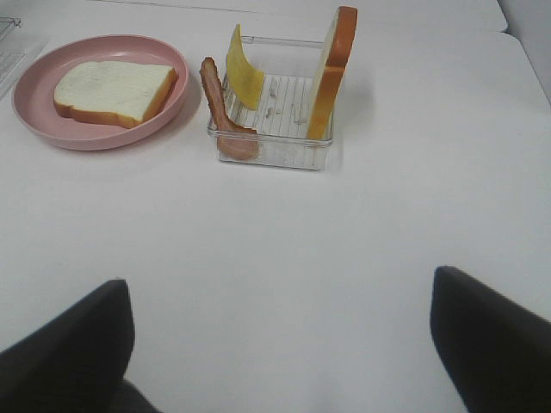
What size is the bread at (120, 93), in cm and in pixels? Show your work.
Real span: about 13.0 cm
Opposite edges: (55, 88), (165, 98)
Span in pixels = sqrt((165 - 55)^2 + (98 - 88)^2) = 110 px
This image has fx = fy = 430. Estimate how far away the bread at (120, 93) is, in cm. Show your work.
Depth = focal length * real span / span in pixels = 430 * 13.0 / 110 = 50.8 cm
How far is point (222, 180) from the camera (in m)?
0.468
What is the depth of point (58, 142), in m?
0.472
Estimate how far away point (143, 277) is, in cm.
39.2
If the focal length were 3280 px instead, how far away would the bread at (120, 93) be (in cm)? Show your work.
Depth = focal length * real span / span in pixels = 3280 * 13.0 / 110 = 387.6 cm
